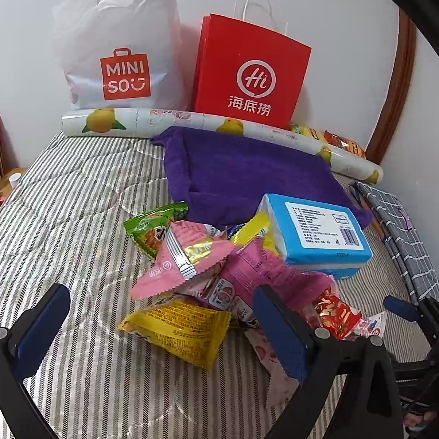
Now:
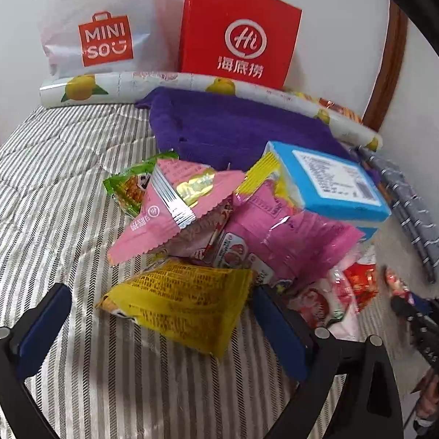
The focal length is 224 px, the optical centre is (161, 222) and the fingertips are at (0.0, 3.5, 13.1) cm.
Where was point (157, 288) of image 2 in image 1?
[166, 318]
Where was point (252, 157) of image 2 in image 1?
[251, 206]
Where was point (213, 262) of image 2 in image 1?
[209, 298]
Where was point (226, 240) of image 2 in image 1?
[219, 283]
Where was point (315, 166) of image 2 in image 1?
[304, 217]
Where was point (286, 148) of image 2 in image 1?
[280, 199]
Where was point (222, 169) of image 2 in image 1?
[221, 228]
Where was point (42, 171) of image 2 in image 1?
[67, 205]
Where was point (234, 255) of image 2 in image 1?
[225, 295]
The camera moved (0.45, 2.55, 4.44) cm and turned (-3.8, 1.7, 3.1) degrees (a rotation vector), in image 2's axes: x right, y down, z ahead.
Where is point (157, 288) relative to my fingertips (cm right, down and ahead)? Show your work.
In image 1: (166, 318)
Lens distortion: too large to triangulate
Estimated depth ≈ 11.5 cm
Right of the camera = (x − centre x) × depth / focal length = (157 − 161) × 11.5 / 224 = -0.2 cm
Down from the camera = (y − centre y) × depth / focal length = (288 − 222) × 11.5 / 224 = 3.4 cm
From the fingertips = (right, down, depth) − fingertips = (-0.2, 3.4, 11.5) − (0.0, 3.5, 13.1) = (-0.2, -0.1, -1.6) cm
Between the fingers? yes
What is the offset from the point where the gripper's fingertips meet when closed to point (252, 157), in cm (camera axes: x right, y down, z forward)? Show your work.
In image 1: (251, 206)
Lens distortion: too large to triangulate
Estimated depth ≈ 21.3 cm
Right of the camera ≈ 9.5 cm
Down from the camera ≈ -6.8 cm
From the fingertips = (right, down, depth) − fingertips = (9.5, -6.8, 21.3) − (0.0, 3.5, 13.1) = (9.5, -10.3, 8.2) cm
Between the fingers? no
